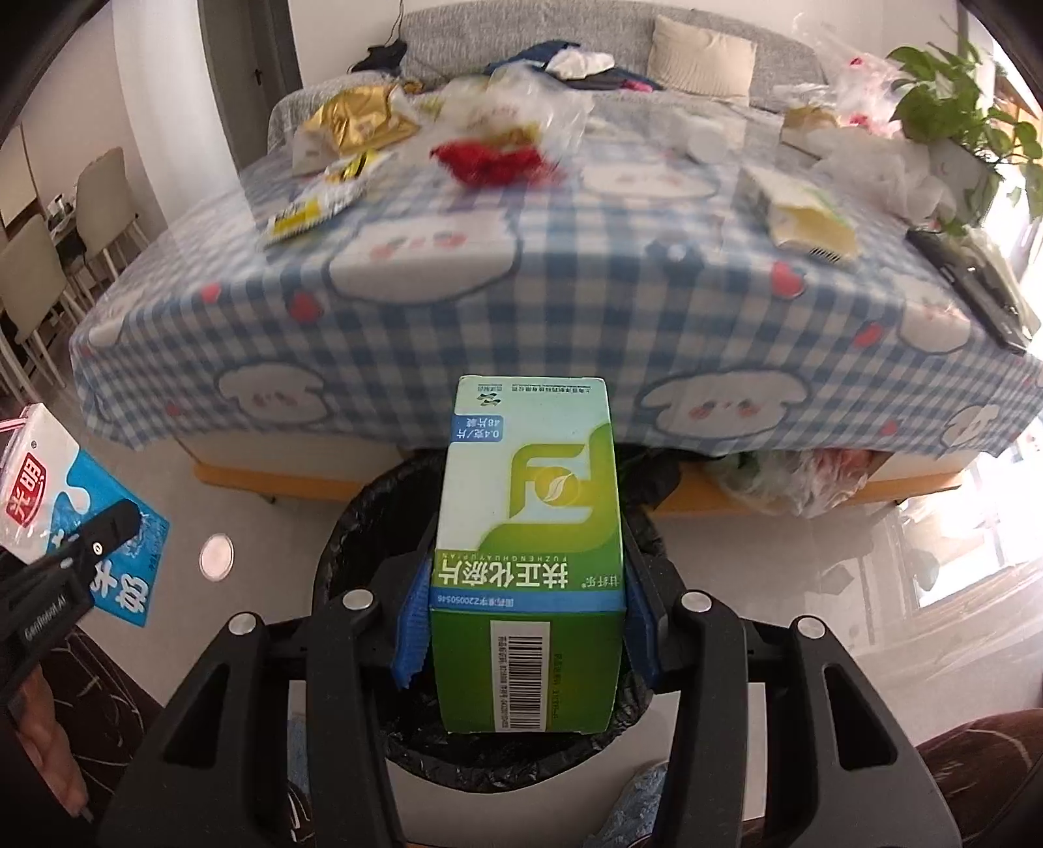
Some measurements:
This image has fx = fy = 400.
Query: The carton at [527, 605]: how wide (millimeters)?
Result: Roughly 47 millimeters.
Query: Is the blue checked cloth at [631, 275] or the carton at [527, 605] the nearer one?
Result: The carton.
